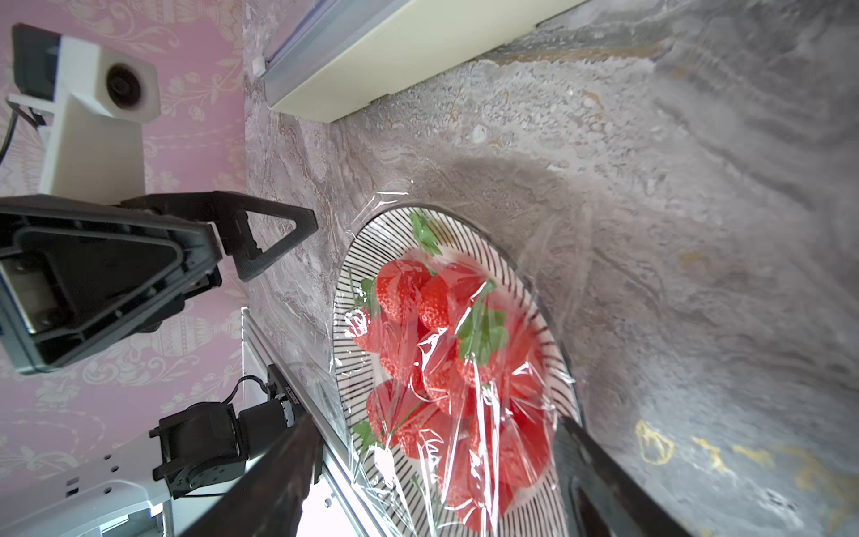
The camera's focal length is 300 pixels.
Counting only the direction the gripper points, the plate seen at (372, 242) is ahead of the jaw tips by 128 mm.
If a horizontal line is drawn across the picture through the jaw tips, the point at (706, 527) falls below it.
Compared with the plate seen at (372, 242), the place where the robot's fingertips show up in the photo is lower.
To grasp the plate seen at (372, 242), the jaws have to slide left.
